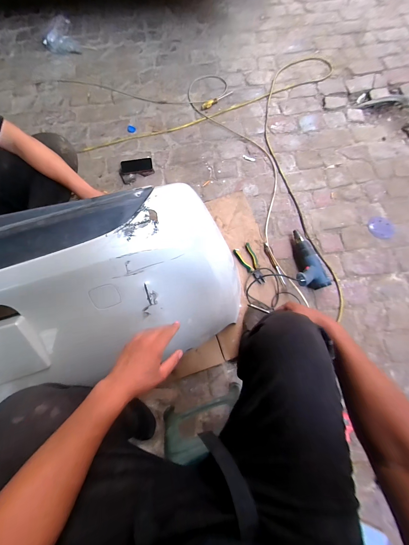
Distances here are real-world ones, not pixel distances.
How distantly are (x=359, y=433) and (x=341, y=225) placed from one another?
92.1 centimetres

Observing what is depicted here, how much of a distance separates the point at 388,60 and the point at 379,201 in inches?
33.84

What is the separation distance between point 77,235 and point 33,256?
92 mm

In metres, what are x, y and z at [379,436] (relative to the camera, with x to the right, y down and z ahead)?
(0.278, 0.259, 0.341)

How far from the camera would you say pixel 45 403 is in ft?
1.238

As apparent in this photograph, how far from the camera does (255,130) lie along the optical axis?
1.151m

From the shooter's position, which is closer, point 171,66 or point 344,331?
point 344,331

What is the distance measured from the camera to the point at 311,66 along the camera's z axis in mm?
1242

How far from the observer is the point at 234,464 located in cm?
36.0

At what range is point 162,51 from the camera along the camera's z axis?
1285 millimetres

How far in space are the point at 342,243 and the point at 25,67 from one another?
201.2 cm

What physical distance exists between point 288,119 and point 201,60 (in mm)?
641

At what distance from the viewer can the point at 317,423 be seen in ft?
1.022

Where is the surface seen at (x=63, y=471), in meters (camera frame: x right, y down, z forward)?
(-0.190, 0.267, 0.289)

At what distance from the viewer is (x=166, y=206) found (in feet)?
1.731

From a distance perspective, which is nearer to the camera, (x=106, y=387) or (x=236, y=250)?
(x=106, y=387)

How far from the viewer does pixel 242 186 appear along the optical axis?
108.1 cm

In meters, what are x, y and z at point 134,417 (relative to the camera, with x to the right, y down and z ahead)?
(-0.217, 0.452, 0.669)

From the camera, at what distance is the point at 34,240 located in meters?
0.433

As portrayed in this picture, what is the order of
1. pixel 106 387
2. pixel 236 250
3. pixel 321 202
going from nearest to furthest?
pixel 106 387, pixel 236 250, pixel 321 202

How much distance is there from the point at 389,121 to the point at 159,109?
1.248m

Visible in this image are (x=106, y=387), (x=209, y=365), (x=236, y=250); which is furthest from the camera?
(x=236, y=250)

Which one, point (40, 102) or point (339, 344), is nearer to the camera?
point (339, 344)
